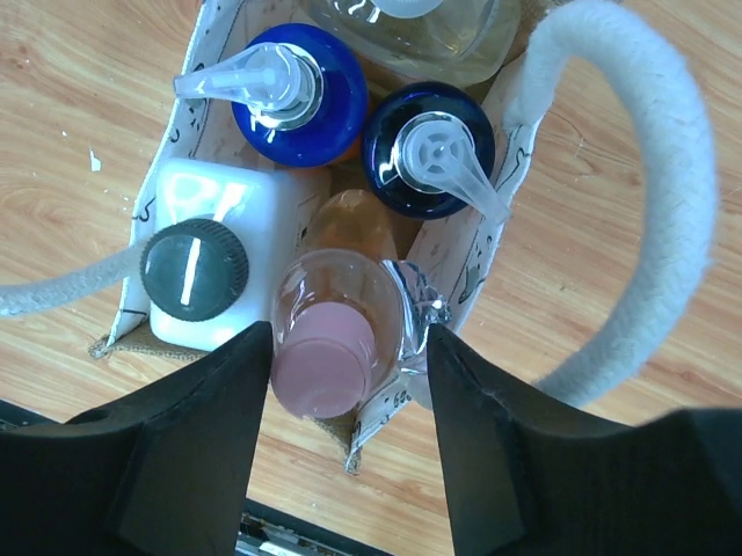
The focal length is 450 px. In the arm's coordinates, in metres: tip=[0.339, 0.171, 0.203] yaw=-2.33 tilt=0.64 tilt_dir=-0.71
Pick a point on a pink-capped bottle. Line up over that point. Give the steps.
Pink-capped bottle: pixel (339, 301)
Spot straight below the gripper: (348, 334)
Error right in the picture ≈ -0.003 m
Error up in the picture ≈ 0.010 m
Picture right, in the arm's axes = (cos(yaw), sin(yaw)) = (cos(-2.33), sin(-2.33)) = (-0.688, -0.725)
Picture up, in the arm's axes = (-sin(yaw), cos(yaw)) = (0.725, -0.688)
Move = error right × picture right + error up × picture up = -0.003 × (-0.688, -0.725) + 0.010 × (0.725, -0.688) = (0.009, -0.005) m
New position = tip + move = (0.339, 0.171) + (0.009, -0.005) = (0.348, 0.166) m
Distance to move = √(0.009² + (-0.005)²) = 0.010 m
Lined up before the move (within 0.02 m)? 0.010 < 0.02, so yes
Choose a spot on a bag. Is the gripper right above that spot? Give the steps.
Bag: pixel (455, 248)
Spot straight below the gripper: (348, 334)
Error right in the picture ≈ 0.044 m
Error up in the picture ≈ 0.019 m
Picture right, in the arm's axes = (cos(yaw), sin(yaw)) = (cos(-2.33), sin(-2.33)) = (-0.688, -0.725)
Picture up, in the arm's axes = (-sin(yaw), cos(yaw)) = (0.725, -0.688)
Move = error right × picture right + error up × picture up = 0.044 × (-0.688, -0.725) + 0.019 × (0.725, -0.688) = (-0.016, -0.045) m
New position = tip + move = (0.339, 0.171) + (-0.016, -0.045) = (0.323, 0.126) m
Distance to move = √((-0.016)² + (-0.045)²) = 0.048 m
Lined up (within 0.02 m)? 0.048 ≥ 0.02, so no
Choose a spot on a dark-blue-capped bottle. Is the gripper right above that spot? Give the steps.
Dark-blue-capped bottle: pixel (295, 86)
Spot straight below the gripper: (348, 334)
Error right in the picture ≈ -0.016 m
Error up in the picture ≈ 0.078 m
Picture right, in the arm's axes = (cos(yaw), sin(yaw)) = (cos(-2.33), sin(-2.33)) = (-0.688, -0.725)
Picture up, in the arm's axes = (-sin(yaw), cos(yaw)) = (0.725, -0.688)
Move = error right × picture right + error up × picture up = -0.016 × (-0.688, -0.725) + 0.078 × (0.725, -0.688) = (0.068, -0.042) m
New position = tip + move = (0.339, 0.171) + (0.068, -0.042) = (0.407, 0.129) m
Distance to move = √(0.068² + (-0.042)²) = 0.080 m
Lined up (within 0.02 m)? 0.080 ≥ 0.02, so no
